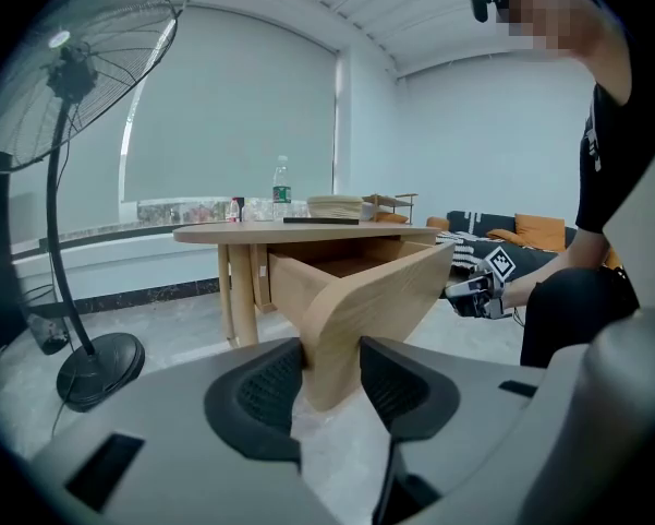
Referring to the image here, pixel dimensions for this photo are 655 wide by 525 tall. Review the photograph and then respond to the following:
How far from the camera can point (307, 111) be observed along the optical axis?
129.1cm

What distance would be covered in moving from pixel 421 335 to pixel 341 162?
1.699 meters

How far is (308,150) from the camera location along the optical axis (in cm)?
142.3

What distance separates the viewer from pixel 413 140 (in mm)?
1898

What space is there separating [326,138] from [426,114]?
164.5 cm

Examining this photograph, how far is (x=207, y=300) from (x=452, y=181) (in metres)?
2.782

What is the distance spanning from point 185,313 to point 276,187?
0.865m

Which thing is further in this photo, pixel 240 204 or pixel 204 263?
pixel 240 204

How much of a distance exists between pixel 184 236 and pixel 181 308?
3.143 ft

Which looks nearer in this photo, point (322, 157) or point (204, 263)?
point (204, 263)

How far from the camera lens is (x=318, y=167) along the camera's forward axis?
153.9 cm

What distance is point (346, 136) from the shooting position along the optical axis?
1464 millimetres

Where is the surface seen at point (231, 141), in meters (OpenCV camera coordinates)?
(-0.749, -0.932, 1.000)

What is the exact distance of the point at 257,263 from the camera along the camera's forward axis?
0.753 feet

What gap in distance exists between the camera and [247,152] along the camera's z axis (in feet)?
3.620

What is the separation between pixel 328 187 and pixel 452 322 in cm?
163.3

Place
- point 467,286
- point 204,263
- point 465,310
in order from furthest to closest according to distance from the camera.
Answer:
point 204,263, point 465,310, point 467,286

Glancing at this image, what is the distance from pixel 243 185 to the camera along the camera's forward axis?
3.803ft

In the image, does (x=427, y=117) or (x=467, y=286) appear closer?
(x=467, y=286)

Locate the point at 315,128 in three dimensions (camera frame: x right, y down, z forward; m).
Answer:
(-0.127, -1.362, 1.394)

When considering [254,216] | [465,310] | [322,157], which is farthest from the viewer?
[322,157]

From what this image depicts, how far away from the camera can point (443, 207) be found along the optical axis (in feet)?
6.009

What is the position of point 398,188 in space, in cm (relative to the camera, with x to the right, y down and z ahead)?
(100.8, -105.5, 211.7)
